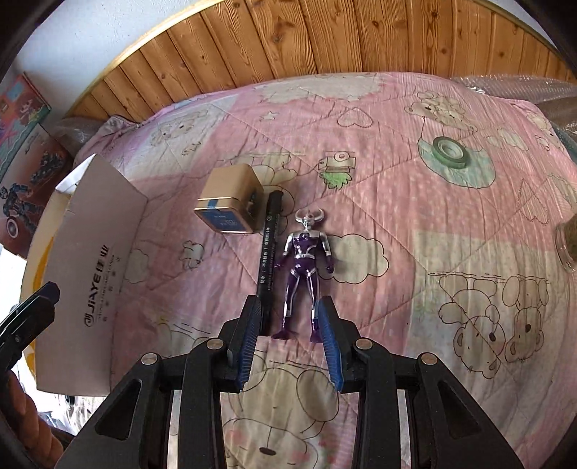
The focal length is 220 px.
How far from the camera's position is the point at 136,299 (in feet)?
0.729

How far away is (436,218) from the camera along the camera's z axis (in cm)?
17.3

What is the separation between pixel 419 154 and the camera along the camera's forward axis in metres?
0.206

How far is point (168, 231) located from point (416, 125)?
34.5cm

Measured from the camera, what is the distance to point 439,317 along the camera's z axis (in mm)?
140

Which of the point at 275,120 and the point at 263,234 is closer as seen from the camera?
the point at 263,234

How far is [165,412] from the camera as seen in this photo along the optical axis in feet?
0.168

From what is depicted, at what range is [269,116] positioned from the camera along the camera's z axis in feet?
0.981

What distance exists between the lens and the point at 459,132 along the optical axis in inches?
7.85

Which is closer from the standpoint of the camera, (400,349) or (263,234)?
(400,349)

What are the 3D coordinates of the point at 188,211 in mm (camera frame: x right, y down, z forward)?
(-124, -40, 255)

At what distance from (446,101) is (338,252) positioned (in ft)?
1.045

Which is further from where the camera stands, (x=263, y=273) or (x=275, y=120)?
(x=275, y=120)

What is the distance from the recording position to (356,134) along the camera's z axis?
0.239 m

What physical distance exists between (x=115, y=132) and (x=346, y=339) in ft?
2.648

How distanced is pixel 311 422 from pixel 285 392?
0.110 feet

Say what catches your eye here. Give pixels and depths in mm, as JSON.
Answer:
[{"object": "blue label", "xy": [221, 220], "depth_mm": 202}, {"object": "quilted pink bedspread", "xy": [415, 224], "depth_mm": 177}, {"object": "slim black marker pen", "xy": [269, 249], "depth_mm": 193}]

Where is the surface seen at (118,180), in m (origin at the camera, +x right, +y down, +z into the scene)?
(-0.236, -0.088, 0.233)
